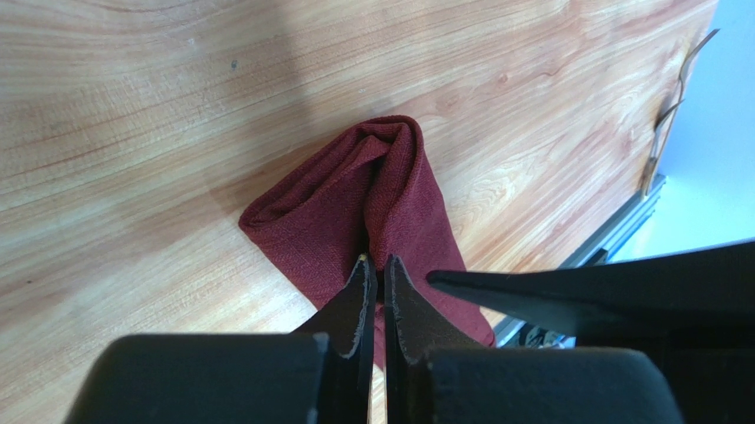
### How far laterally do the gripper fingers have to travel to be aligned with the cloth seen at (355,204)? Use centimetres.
Approximately 1.1 centimetres left.

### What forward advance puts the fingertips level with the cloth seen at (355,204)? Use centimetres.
2.8 centimetres from the fingertips.

